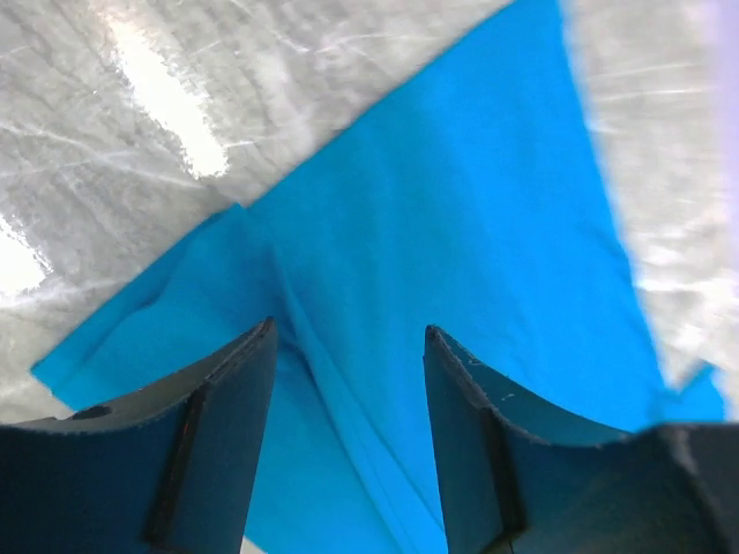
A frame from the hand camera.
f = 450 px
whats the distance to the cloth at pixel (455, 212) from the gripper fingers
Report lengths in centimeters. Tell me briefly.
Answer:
Measured from the fingertips, the cloth at pixel (455, 212) is 14.3 centimeters away.
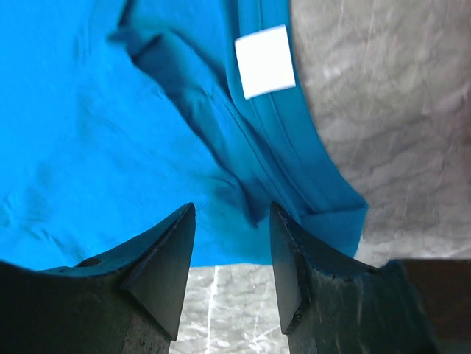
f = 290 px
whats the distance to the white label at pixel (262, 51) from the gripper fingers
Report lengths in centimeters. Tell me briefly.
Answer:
Measured from the fingertips, the white label at pixel (262, 51) is 7.7 centimeters away.
